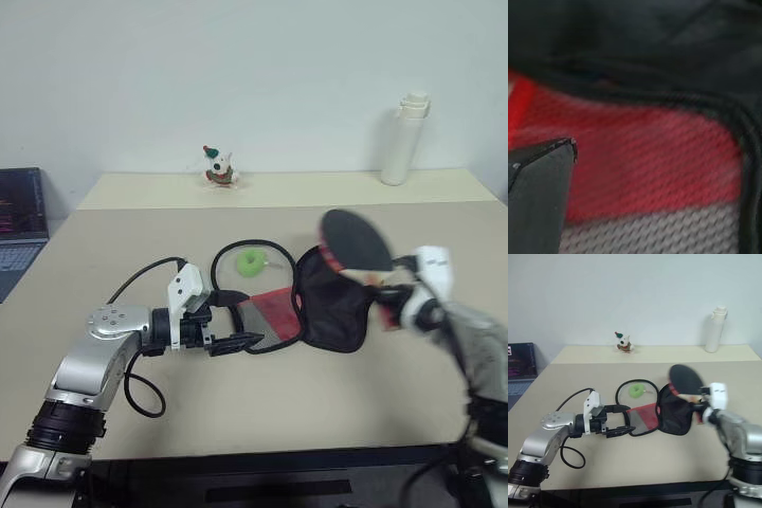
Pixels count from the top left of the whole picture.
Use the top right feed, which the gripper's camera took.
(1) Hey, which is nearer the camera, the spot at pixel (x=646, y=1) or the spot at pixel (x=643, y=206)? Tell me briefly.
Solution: The spot at pixel (x=643, y=206) is nearer the lens.
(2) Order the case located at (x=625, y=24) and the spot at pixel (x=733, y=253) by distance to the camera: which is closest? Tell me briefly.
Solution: Pretty sure it's the spot at pixel (x=733, y=253).
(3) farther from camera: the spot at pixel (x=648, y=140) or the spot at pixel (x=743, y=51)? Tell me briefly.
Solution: That's the spot at pixel (x=743, y=51).
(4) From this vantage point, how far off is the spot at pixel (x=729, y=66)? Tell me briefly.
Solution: Somewhere near 0.264 m.
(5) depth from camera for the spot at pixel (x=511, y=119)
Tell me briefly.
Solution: Approximately 0.242 m.
